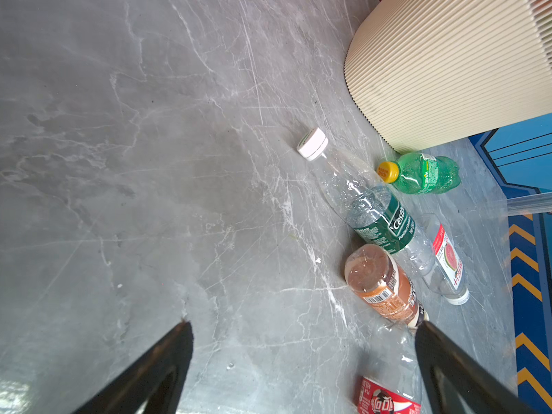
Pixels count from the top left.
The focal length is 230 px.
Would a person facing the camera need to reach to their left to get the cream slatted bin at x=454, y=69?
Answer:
Yes.
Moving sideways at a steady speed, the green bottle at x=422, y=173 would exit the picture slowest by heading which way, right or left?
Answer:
Left.
